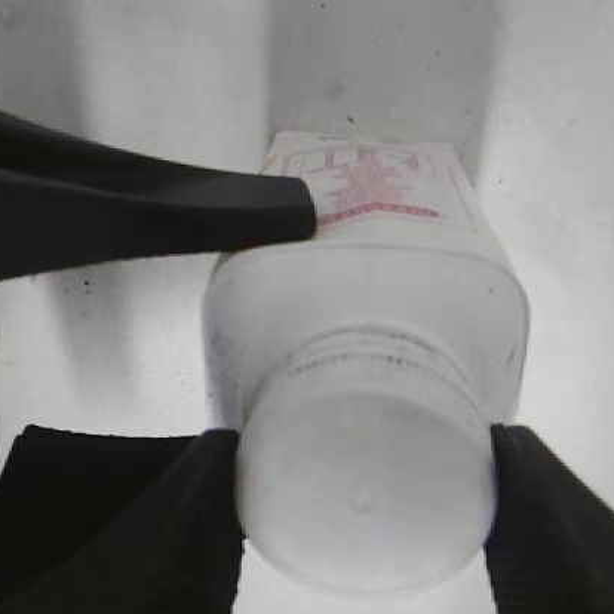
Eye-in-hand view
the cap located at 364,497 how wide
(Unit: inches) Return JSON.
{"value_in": 1.4}
